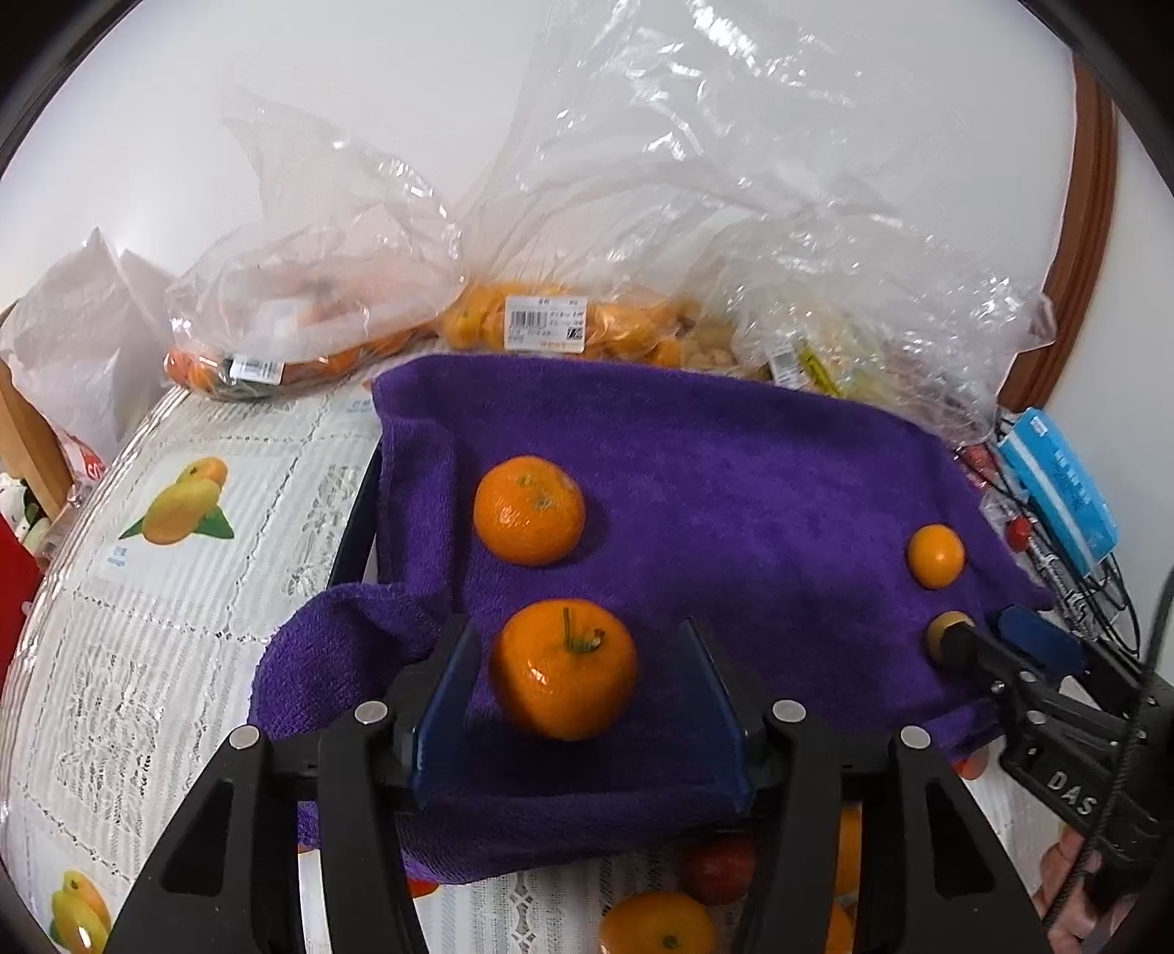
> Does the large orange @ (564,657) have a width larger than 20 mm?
yes
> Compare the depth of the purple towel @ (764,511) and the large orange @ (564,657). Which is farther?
purple towel
